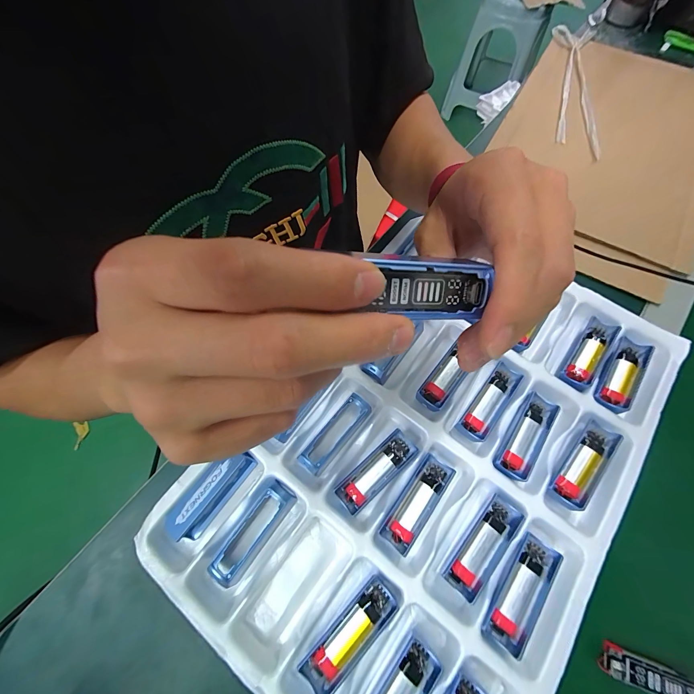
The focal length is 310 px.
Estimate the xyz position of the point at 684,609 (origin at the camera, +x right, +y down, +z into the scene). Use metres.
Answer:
(0.700, 0.544, 0.638)

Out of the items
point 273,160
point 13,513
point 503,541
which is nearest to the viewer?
point 273,160

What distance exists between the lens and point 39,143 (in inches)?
12.69

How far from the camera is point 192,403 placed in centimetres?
9.9

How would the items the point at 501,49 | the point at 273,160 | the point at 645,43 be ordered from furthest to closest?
the point at 501,49
the point at 645,43
the point at 273,160

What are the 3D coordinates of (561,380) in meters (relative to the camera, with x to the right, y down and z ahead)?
(0.210, 0.033, 0.301)

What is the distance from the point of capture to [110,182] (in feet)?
1.235

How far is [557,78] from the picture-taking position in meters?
0.497

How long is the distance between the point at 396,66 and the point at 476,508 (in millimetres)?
388

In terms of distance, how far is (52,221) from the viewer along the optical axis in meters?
0.314

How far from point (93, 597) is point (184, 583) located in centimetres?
8.5

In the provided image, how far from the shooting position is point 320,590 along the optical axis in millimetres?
250

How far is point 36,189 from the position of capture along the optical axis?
1.019ft

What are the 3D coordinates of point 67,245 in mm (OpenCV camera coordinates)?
(-289, -105, 318)

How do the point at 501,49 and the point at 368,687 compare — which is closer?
the point at 368,687

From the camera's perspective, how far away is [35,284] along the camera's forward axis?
0.275m

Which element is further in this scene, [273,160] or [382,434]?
[382,434]

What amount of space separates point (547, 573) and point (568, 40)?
79.7cm

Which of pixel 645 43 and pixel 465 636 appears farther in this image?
pixel 645 43

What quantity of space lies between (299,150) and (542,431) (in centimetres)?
31.3

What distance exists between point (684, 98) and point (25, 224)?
36.08 inches

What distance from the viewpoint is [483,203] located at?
0.427 feet

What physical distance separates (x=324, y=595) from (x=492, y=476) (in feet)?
0.557
